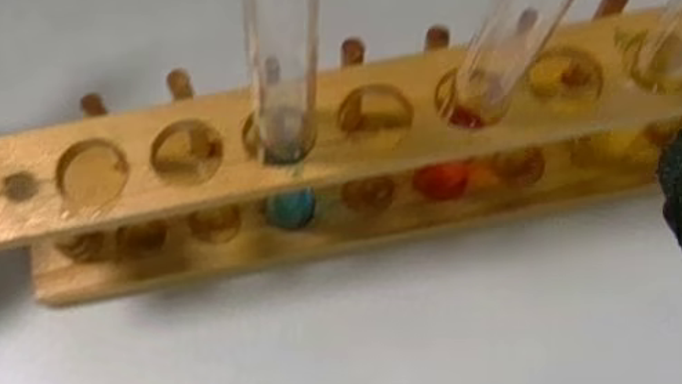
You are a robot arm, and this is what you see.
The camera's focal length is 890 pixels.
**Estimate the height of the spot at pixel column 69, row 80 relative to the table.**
Its height is 0mm.

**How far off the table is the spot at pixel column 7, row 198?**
It's 88mm up.

